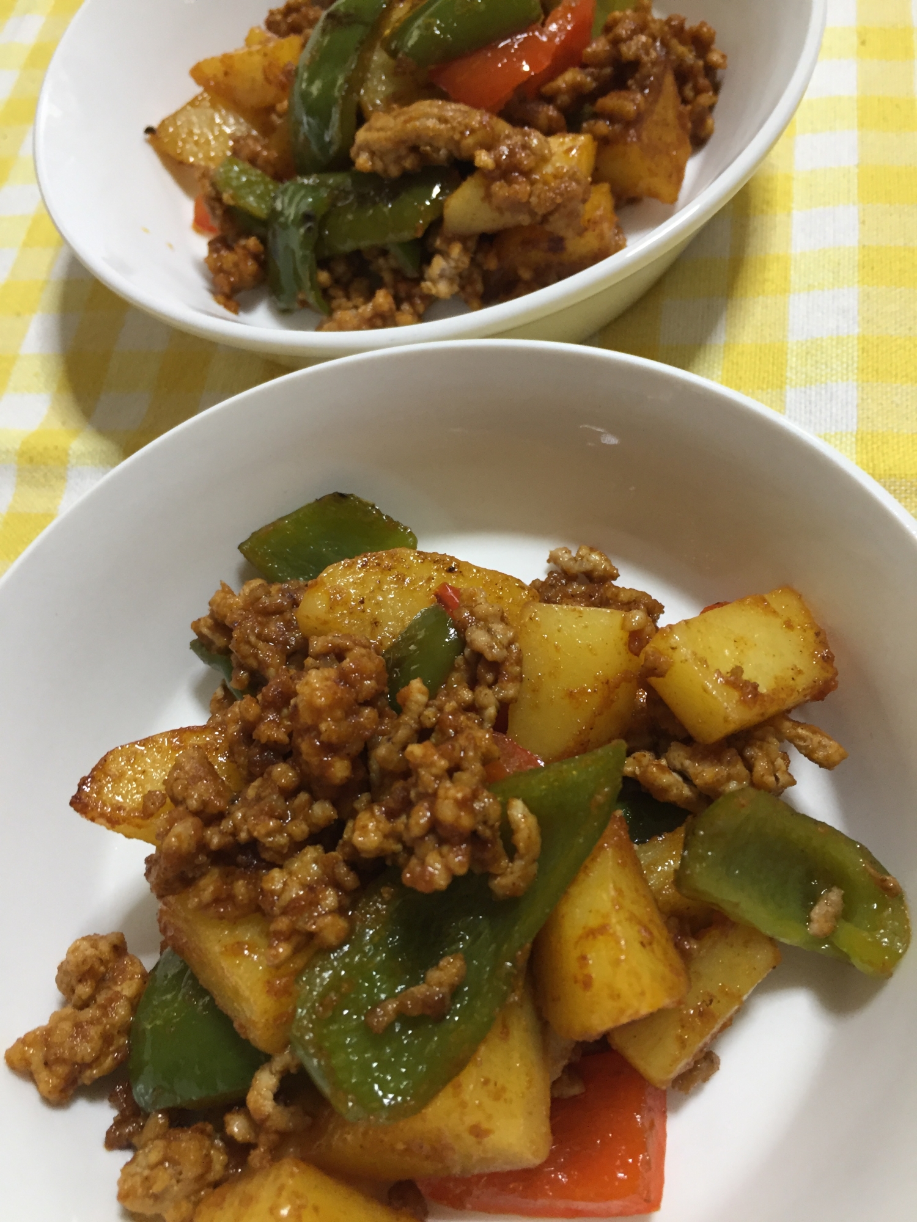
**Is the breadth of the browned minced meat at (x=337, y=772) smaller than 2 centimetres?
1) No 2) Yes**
1

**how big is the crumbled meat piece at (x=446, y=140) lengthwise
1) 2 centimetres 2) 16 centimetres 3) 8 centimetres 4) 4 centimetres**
4

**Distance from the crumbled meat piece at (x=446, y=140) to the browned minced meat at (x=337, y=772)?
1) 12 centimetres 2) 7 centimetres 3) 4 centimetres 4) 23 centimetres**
1

